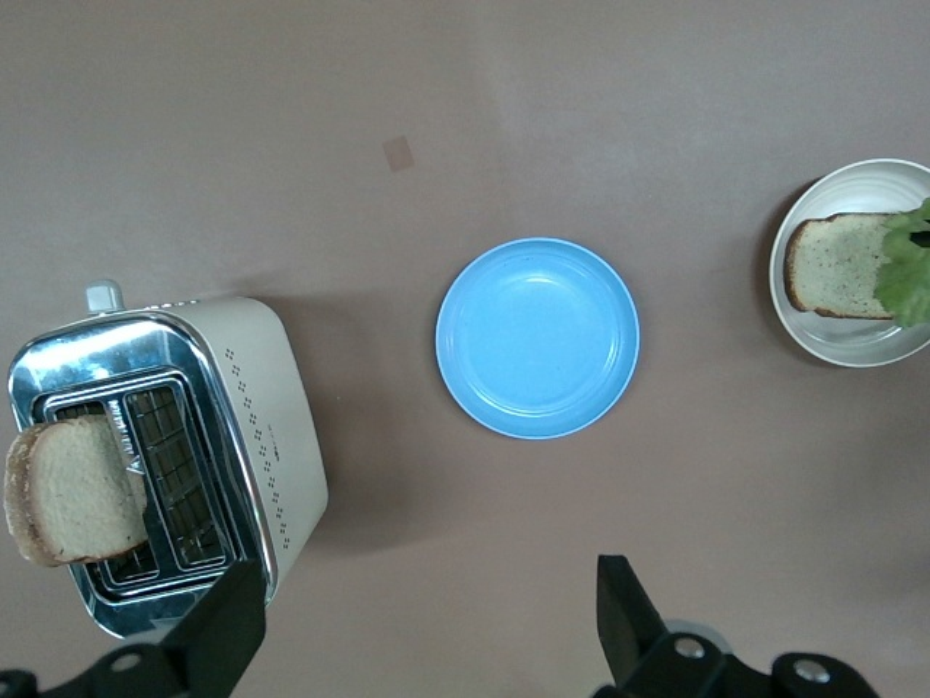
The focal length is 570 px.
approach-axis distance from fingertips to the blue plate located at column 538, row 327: 40 centimeters
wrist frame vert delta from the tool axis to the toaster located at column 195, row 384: Up: 2 centimeters
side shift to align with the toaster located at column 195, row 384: Left: 18 centimeters
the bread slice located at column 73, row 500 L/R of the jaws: Left
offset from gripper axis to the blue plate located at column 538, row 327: Right: 8 centimeters and up: 5 centimeters
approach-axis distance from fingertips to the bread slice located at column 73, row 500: 21 centimeters
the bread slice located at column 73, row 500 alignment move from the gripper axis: Left: 26 centimeters and down: 6 centimeters
